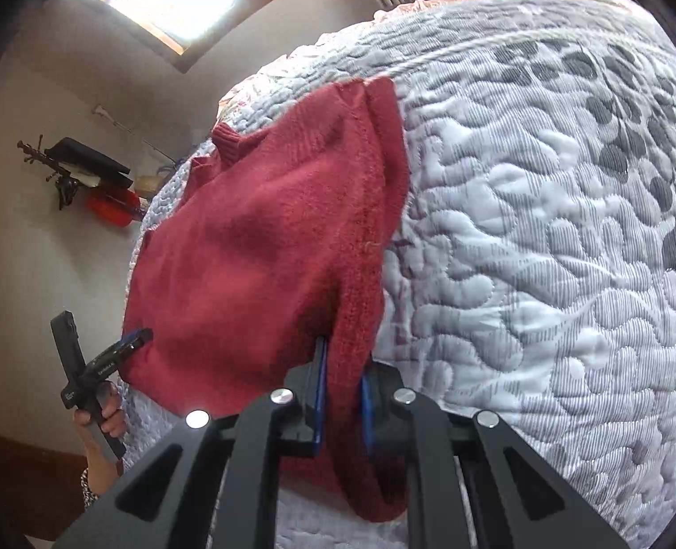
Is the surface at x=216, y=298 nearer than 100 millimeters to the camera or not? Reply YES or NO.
NO

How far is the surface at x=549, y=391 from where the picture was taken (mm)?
~89 millimeters

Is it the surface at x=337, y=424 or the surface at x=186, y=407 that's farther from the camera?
the surface at x=186, y=407

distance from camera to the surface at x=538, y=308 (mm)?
~100 millimeters

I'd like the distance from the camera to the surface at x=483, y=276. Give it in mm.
~117 millimeters

